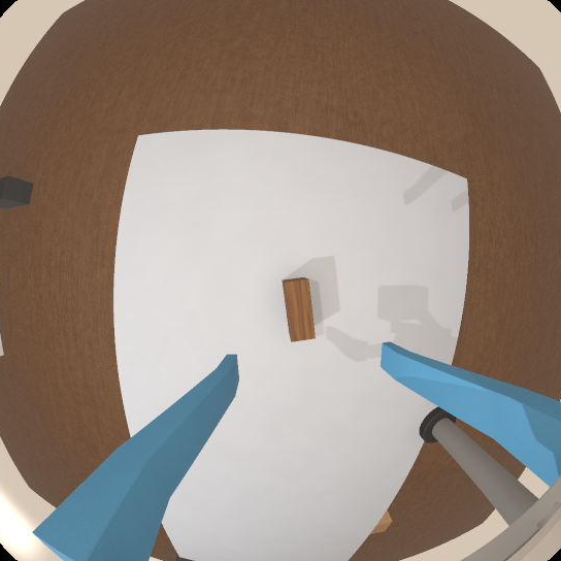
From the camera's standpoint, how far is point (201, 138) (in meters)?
0.328

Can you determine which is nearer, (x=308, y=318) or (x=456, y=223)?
(x=308, y=318)

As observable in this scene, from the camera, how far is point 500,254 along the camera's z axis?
4.245 ft

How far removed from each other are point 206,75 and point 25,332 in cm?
258.4

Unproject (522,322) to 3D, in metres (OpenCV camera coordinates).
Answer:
(2.156, 0.373, 1.340)

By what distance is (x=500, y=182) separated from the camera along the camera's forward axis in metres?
1.260

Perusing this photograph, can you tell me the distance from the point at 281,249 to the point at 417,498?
9.447ft

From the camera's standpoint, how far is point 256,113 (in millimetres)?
1202

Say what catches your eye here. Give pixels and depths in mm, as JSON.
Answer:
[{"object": "block", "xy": [298, 308], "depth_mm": 297}]

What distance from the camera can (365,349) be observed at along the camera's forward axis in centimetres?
35.5

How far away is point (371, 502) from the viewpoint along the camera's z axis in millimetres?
384

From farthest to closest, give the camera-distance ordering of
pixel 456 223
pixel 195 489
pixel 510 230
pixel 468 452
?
pixel 510 230 → pixel 195 489 → pixel 456 223 → pixel 468 452

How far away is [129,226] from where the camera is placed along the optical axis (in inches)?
13.15

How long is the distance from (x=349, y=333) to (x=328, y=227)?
0.164 meters

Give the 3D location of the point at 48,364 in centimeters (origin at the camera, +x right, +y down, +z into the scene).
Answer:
(-195.4, 70.7, 126.2)

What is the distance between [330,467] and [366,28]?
2754 millimetres

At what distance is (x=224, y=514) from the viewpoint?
0.376m

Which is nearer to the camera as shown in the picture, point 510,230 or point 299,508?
point 299,508
